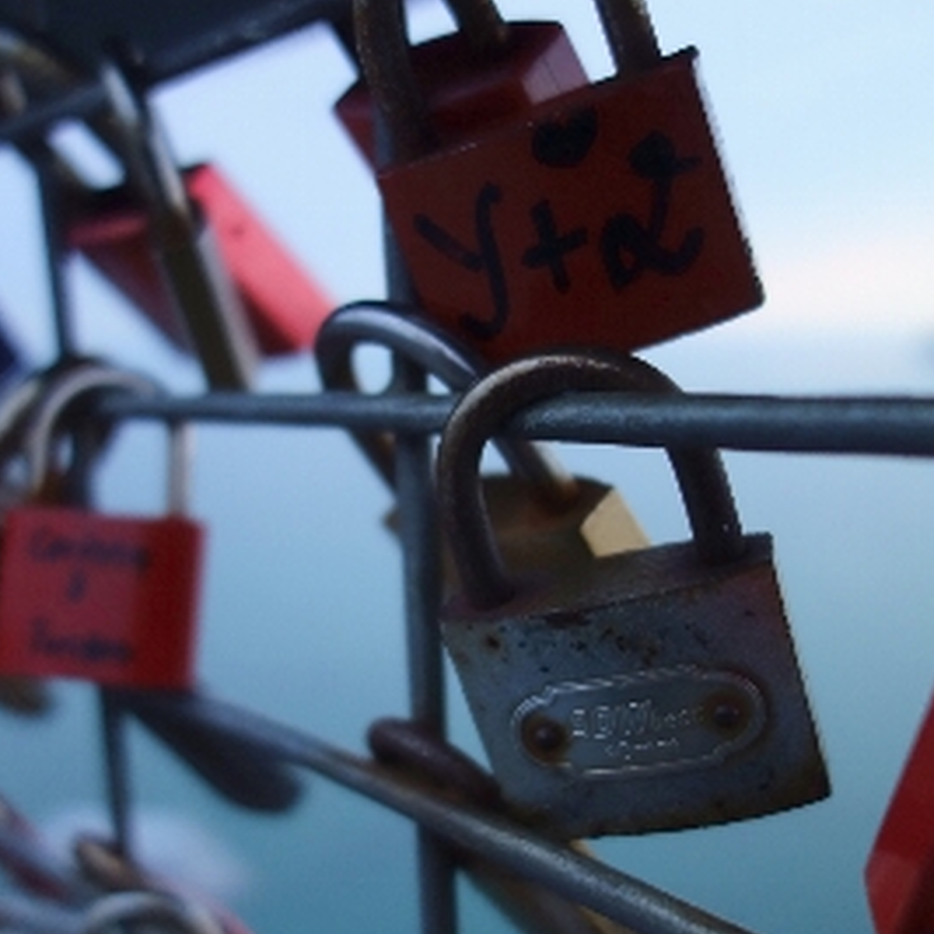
the silver padlock seen at (624, 645) size along longest axis (inches) ... 2.7
the silver padlock seen at (624, 645)_width (inches) ... 1.8
the padlock shackle seen at (529, 393) physical width (inches) ... 1.5
camera-to-silver padlock seen at (624, 645) distance (inches) ... 9.8
real distance the padlock shackle seen at (529, 393) to the silver padlock seen at (624, 645) (inches) ... 1.4
